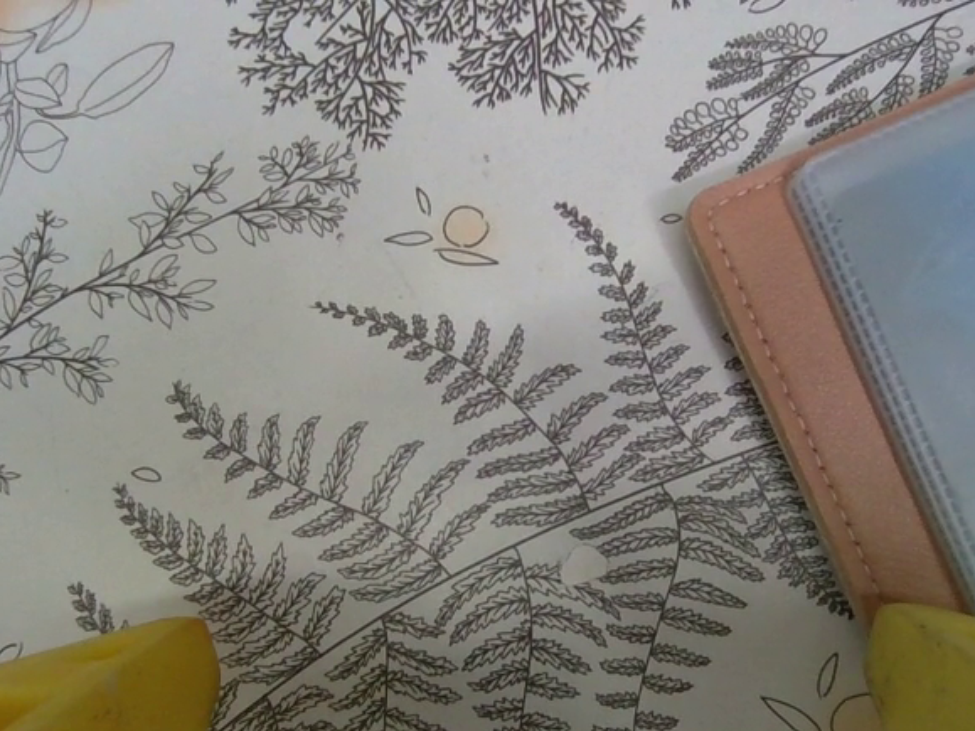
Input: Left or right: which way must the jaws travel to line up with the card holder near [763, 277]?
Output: Right.
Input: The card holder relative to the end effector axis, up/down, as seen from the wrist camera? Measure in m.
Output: Up by 0.046 m.
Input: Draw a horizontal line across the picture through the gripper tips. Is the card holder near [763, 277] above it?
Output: Yes.
